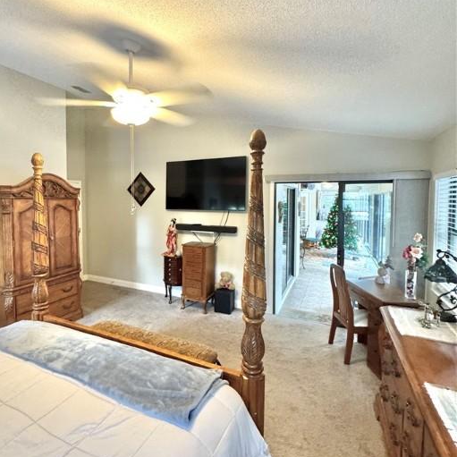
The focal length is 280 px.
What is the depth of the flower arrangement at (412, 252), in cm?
261.9
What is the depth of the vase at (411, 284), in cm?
266.8
